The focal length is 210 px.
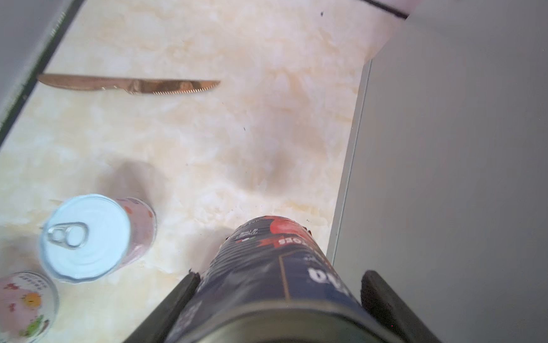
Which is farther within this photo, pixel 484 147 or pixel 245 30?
pixel 245 30

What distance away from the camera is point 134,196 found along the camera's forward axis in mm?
265

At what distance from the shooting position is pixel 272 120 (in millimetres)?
306

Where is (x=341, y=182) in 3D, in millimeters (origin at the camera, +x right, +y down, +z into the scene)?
(99, 14, 308)

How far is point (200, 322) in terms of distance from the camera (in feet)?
0.169

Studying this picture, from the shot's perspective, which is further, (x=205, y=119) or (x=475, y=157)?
(x=205, y=119)

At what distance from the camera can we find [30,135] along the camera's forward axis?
0.259 metres

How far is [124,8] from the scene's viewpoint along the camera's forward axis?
298 mm

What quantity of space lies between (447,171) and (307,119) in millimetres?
197

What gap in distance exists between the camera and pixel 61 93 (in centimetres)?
27.0

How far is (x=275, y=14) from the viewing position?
0.334 meters

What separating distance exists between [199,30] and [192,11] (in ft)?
0.100

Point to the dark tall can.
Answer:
(268,257)

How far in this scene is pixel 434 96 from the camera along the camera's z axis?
17.8cm

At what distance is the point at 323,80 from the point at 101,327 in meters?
0.408

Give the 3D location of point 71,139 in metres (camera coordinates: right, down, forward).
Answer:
(-0.250, -0.037, 0.265)

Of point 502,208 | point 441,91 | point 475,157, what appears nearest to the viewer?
point 502,208

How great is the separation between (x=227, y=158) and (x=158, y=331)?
236 mm
